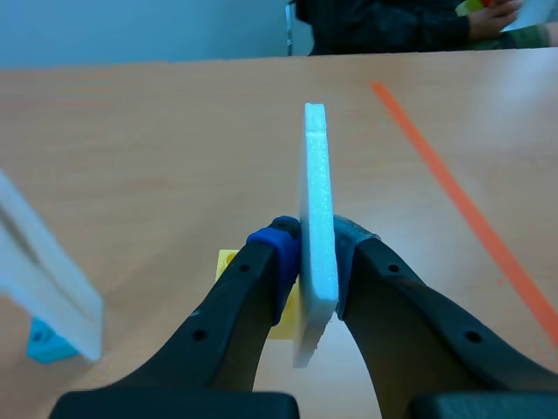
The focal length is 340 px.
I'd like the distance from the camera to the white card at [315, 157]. I'd say 4 in.
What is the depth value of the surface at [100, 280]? Around 10 in.
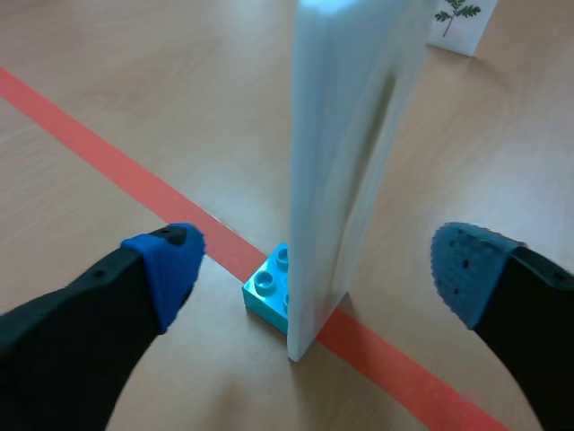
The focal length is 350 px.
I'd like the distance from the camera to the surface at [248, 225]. I'd say 8 in.
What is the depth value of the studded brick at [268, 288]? Around 6 in.
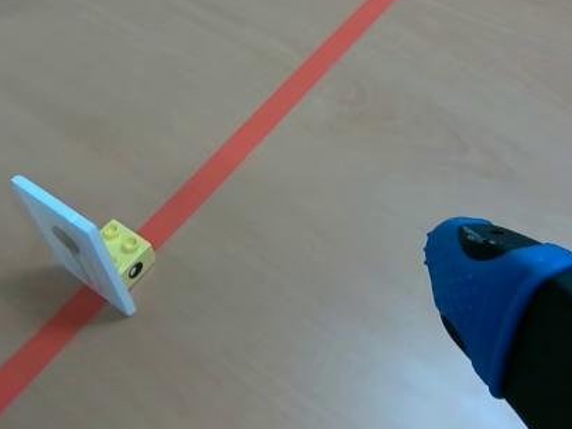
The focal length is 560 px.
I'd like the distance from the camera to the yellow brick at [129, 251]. I'd say 13 in.
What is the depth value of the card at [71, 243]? Around 11 in.
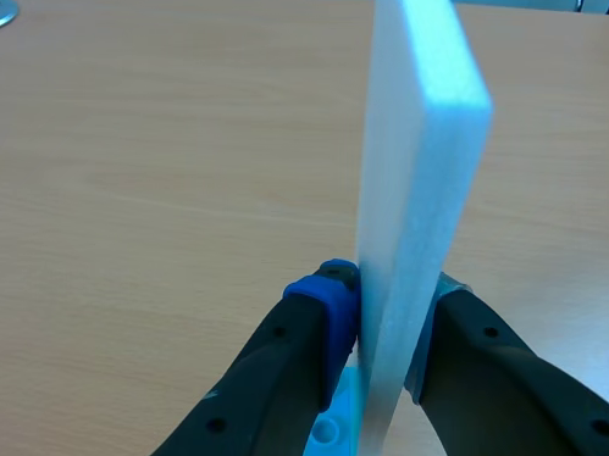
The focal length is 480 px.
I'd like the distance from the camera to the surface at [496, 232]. I'd say 9 in.
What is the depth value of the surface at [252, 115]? Around 12 in.
